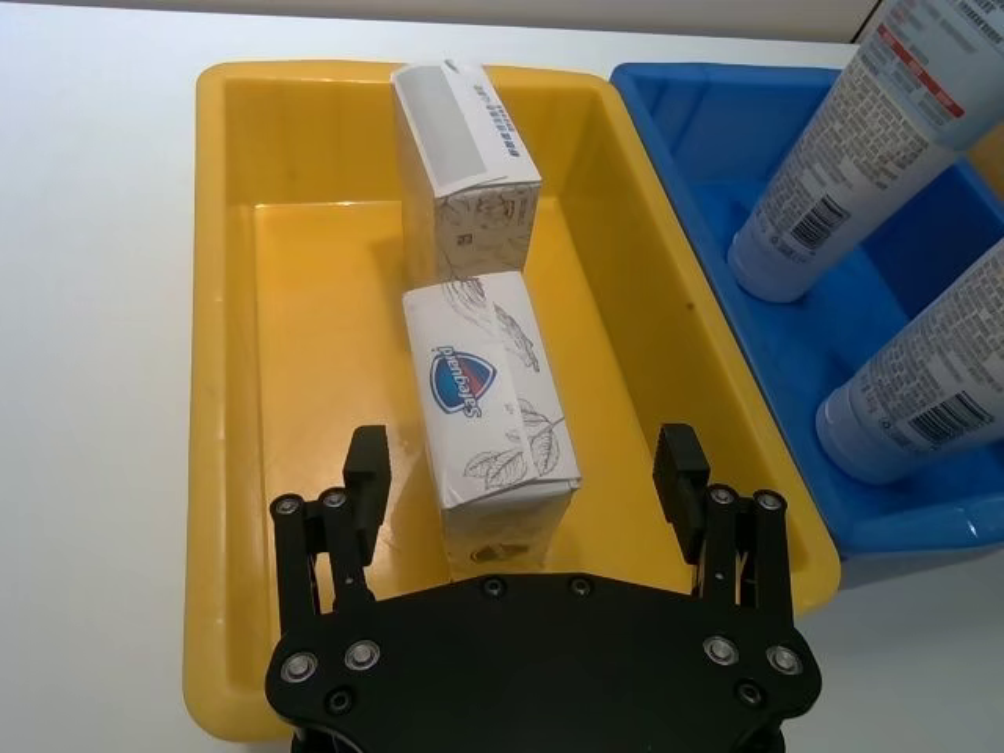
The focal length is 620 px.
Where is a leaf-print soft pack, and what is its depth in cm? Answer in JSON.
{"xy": [504, 463], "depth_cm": 14.7}
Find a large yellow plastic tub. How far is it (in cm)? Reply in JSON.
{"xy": [301, 360], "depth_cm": 27.4}
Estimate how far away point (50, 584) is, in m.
0.211
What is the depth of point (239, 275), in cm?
24.9
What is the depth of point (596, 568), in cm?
24.9
